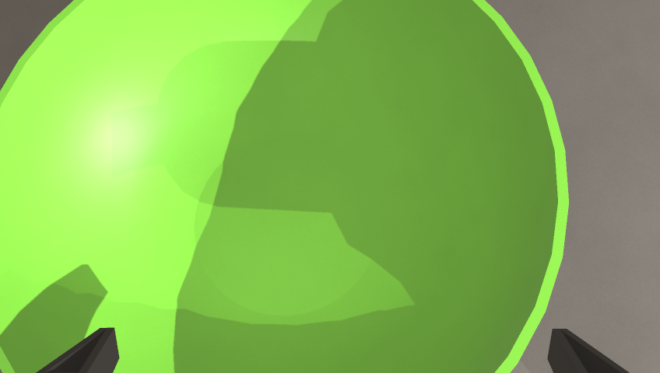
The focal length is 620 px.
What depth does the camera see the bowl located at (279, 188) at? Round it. 0.25 m
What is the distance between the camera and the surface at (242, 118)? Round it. 0.26 m
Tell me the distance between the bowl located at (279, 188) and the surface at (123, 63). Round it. 0.08 m
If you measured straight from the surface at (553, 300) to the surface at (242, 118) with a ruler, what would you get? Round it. 0.14 m
